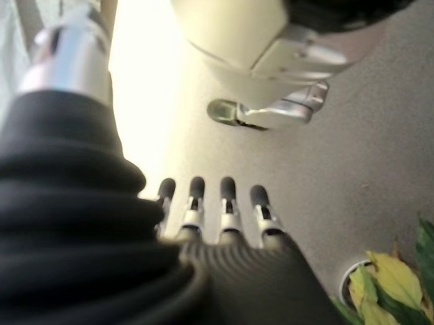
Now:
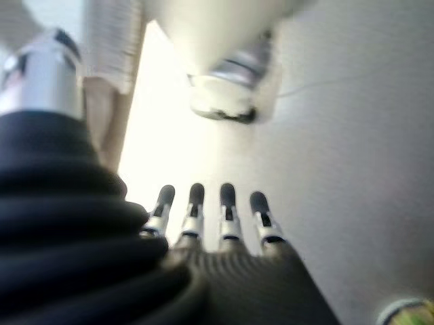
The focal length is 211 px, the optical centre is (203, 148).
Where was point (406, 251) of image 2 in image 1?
[360, 217]
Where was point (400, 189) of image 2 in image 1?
[349, 162]
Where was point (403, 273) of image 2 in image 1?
[360, 237]
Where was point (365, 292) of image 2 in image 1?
[327, 256]
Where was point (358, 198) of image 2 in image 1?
[313, 173]
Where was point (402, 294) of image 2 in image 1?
[361, 258]
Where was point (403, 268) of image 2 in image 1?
[360, 232]
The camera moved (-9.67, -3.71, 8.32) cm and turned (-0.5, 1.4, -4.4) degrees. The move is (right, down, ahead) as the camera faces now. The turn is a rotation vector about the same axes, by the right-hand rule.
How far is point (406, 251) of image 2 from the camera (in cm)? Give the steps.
In image 1: (360, 217)
Lens distortion: too large to triangulate
Depth by eye: about 55.4 cm
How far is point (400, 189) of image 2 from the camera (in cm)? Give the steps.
In image 1: (349, 162)
Lens distortion: too large to triangulate
Depth by eye: about 55.0 cm
